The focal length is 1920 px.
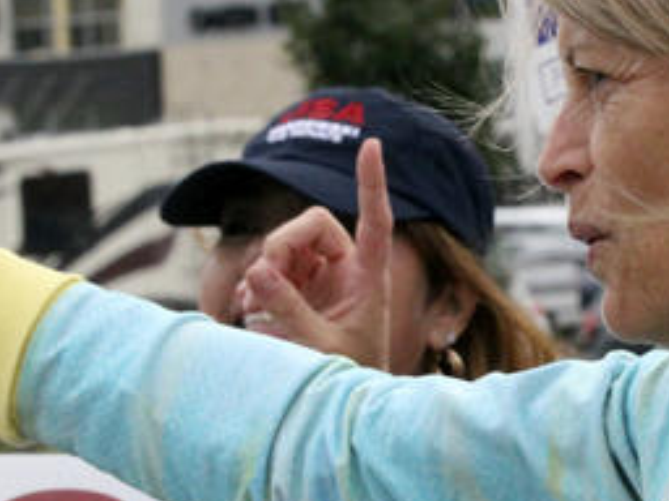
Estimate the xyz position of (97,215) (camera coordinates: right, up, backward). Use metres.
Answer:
(-2.13, 0.32, -17.74)

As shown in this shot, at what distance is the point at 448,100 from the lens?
1.84 meters

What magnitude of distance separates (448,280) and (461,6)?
8391 mm

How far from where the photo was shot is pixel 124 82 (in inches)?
1481

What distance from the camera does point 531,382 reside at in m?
1.56

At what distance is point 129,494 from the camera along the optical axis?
2648 mm

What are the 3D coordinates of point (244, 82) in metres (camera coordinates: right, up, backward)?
(-1.66, 3.13, -36.09)

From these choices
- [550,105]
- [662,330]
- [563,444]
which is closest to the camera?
[662,330]

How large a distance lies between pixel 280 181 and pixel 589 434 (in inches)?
44.6

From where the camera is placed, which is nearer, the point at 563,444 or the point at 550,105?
the point at 563,444

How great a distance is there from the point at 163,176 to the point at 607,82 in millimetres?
16437

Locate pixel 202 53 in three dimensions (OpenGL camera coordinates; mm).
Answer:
(-2454, 3699, -36492)

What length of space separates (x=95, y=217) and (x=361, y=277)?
15752 mm

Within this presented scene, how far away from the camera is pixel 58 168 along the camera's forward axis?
18098 mm

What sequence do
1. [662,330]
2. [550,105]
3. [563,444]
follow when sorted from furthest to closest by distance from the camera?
[550,105] → [563,444] → [662,330]

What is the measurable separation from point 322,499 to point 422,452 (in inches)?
3.4

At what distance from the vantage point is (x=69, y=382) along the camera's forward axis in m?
1.51

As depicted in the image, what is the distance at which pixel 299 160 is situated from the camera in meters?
2.60

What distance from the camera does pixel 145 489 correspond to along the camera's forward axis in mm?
1566

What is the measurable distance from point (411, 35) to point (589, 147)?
30.8 ft

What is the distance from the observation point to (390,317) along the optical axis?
240 cm

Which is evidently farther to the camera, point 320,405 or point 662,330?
point 320,405
